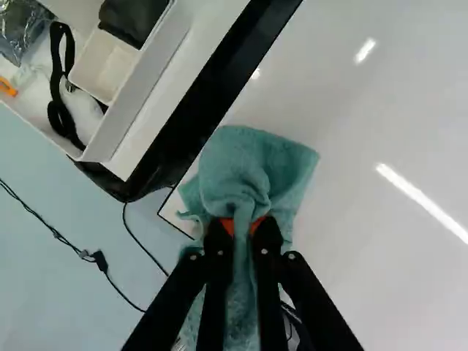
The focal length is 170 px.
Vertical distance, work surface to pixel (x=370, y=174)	0.000 meters
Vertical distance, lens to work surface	0.210 meters
